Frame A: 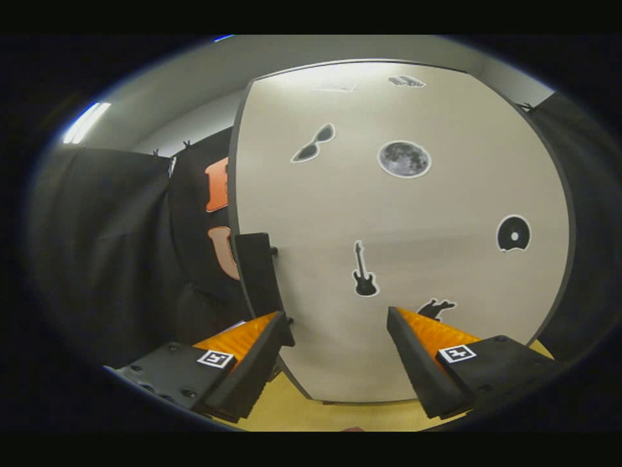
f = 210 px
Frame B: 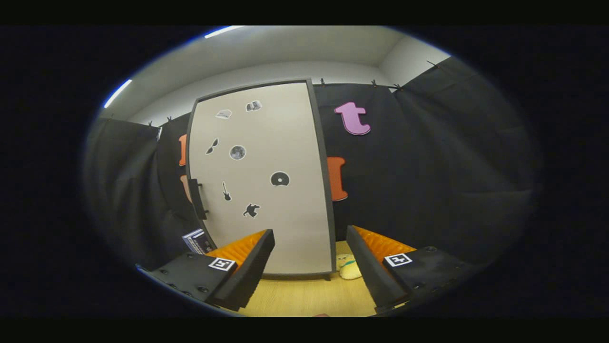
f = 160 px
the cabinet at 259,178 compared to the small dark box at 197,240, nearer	The cabinet.
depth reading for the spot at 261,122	38.0 cm.
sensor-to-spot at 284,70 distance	140.4 cm.
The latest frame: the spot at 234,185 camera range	37.7 cm.
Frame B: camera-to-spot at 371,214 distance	95.9 cm.
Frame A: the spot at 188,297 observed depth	95.8 cm.
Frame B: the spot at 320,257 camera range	41.5 cm.
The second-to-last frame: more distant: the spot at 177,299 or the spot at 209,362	The spot at 177,299.
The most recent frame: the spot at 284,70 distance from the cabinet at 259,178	178.5 cm.
